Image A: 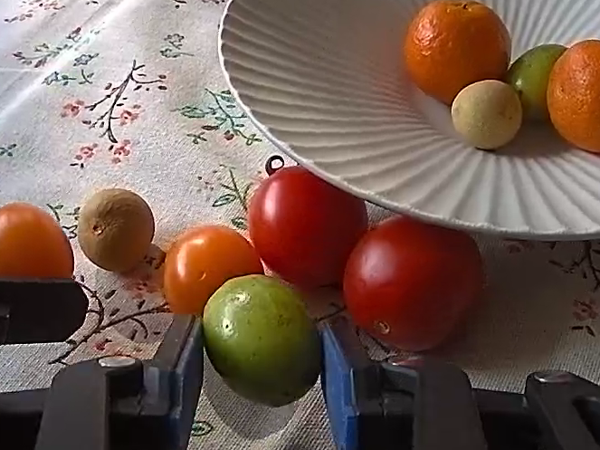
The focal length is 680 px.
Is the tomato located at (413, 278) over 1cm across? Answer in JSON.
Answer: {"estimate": true}
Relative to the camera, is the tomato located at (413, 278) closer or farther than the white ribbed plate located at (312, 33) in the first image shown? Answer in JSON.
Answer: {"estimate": "closer"}
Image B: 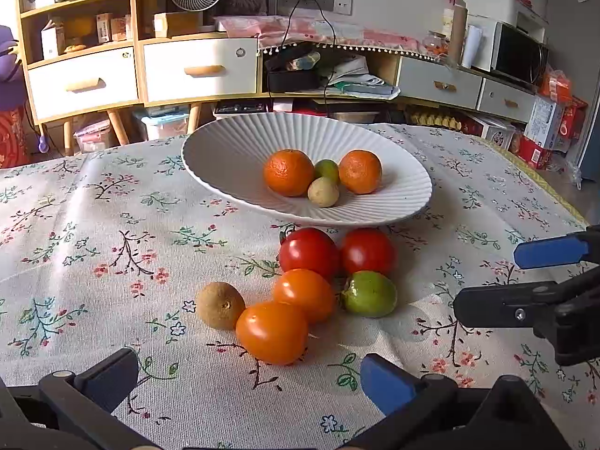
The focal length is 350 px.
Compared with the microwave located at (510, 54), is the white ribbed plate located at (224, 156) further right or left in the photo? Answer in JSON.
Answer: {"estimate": "left"}
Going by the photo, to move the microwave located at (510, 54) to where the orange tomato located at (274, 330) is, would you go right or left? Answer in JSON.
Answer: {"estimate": "left"}
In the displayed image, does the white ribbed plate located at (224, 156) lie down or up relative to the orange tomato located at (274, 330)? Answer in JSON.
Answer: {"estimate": "up"}
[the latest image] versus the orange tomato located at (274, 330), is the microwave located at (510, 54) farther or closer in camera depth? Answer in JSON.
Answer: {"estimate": "farther"}
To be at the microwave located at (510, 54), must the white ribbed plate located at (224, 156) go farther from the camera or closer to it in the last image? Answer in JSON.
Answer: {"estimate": "farther"}
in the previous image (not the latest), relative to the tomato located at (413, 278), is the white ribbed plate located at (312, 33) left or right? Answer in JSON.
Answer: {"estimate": "left"}
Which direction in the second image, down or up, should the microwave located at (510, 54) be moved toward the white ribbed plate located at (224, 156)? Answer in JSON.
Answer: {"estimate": "down"}
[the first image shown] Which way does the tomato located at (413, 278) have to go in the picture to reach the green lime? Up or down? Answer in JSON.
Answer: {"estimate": "up"}
